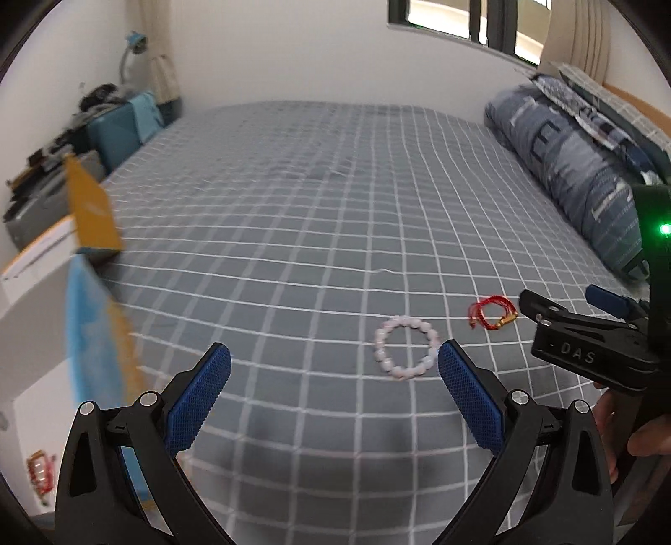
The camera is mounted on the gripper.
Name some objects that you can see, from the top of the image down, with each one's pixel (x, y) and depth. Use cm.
- teal towel: [149, 121], 75.4 cm
- red string bracelet: [475, 313], 27.4 cm

